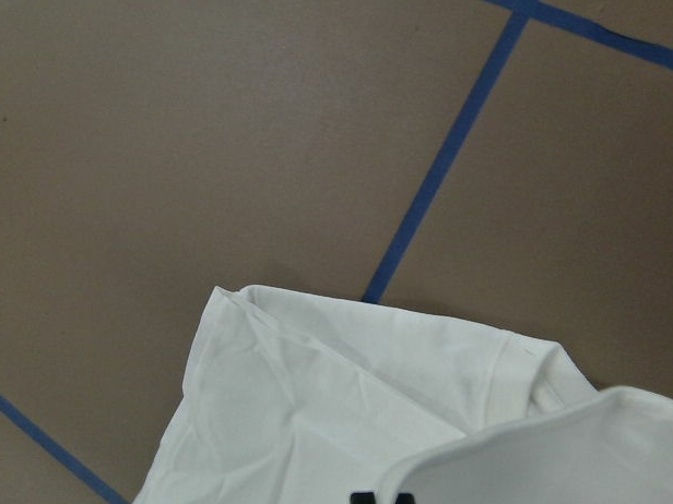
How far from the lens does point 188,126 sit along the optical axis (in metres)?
0.346

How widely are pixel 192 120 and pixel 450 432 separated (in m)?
0.257

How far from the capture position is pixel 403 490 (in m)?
0.184

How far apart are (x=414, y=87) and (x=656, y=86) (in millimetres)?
127

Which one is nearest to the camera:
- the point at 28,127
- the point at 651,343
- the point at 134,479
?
the point at 651,343

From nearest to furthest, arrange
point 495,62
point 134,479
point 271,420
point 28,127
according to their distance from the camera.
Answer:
point 495,62
point 271,420
point 134,479
point 28,127

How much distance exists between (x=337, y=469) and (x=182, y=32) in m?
0.307

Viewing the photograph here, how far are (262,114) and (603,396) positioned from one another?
254mm

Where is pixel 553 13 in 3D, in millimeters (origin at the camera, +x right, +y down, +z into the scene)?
(121, -134, 281)

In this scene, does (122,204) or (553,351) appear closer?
(553,351)

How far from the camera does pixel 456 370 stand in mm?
278

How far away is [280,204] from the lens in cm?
32.1

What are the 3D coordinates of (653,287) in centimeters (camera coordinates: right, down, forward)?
(16.2, 1.8, 25.7)

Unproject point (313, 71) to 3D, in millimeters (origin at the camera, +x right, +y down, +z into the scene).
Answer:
(-15, -115, 321)

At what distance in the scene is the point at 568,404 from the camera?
263 millimetres

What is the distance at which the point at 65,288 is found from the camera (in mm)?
368

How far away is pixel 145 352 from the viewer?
344 mm

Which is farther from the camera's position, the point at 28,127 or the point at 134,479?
the point at 28,127

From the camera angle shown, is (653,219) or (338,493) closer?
(653,219)

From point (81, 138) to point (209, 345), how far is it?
0.607 feet

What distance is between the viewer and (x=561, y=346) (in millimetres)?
265

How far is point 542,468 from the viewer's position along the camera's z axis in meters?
0.237
